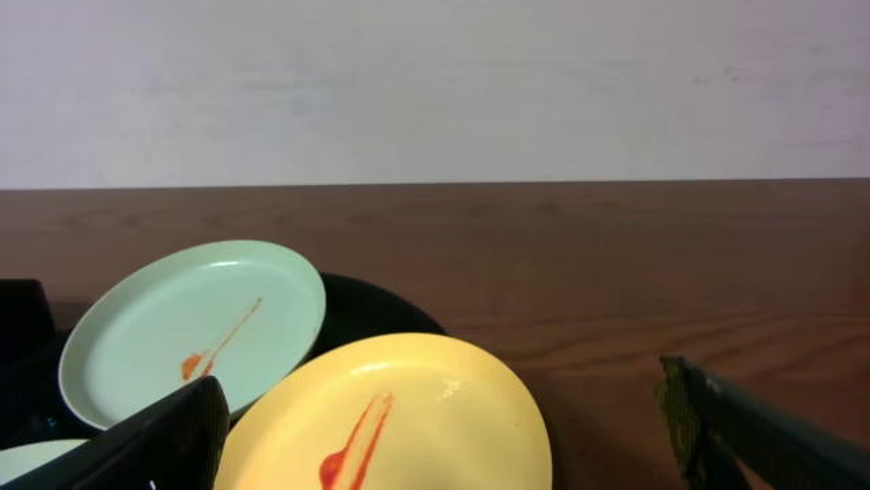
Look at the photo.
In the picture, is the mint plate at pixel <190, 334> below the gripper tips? No.
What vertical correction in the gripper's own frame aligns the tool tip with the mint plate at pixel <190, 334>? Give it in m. You'd move 0.133 metres down.
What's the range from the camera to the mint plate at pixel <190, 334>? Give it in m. About 0.338 metres from the camera.
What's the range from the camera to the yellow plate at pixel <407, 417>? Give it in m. About 0.267 metres from the camera.
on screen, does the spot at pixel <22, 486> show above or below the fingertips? In the photo, the spot at pixel <22, 486> is below the fingertips.
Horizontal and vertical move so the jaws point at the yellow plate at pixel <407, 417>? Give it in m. That's 0.015 metres left and 0.135 metres down.
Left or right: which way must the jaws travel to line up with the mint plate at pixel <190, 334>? Left, that's it.
